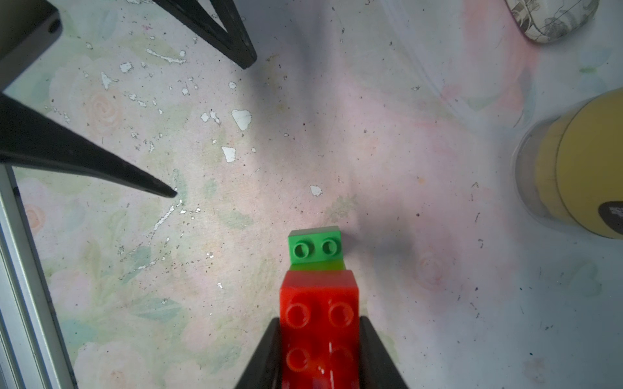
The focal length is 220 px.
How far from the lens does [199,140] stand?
0.226 meters

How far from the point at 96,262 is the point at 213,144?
0.172m

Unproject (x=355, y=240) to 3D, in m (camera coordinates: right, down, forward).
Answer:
(0.043, 0.039, 0.230)

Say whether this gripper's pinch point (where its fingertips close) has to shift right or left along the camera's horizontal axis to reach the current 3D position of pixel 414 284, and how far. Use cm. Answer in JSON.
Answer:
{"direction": "right", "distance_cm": 10.5}

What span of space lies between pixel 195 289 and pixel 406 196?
9.48 inches

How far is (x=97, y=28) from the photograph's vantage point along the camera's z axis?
0.220 metres

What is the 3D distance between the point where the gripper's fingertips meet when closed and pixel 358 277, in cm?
14.6

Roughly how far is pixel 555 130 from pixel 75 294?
1.602 feet

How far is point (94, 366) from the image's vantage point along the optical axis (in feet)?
0.783

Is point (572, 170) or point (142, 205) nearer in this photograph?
point (572, 170)

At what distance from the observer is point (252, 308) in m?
0.234

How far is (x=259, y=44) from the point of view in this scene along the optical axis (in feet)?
0.725

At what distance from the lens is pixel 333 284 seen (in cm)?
8.3

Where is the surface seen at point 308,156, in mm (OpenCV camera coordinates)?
(-6, -42, 226)

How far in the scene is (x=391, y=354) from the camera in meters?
0.236

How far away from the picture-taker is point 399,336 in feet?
0.770

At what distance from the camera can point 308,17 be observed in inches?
8.66

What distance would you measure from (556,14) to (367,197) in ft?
0.701

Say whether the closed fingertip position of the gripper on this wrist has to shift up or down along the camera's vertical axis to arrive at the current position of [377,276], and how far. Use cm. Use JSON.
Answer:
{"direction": "down", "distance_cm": 2.4}

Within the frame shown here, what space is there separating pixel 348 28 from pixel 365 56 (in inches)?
1.25

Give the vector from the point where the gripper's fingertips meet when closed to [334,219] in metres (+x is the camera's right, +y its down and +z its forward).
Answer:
(0.020, -0.032, 0.134)

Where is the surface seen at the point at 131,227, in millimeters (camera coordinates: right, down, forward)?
(-193, 26, 230)

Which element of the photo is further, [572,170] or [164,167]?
[164,167]

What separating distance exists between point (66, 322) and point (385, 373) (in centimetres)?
34.6
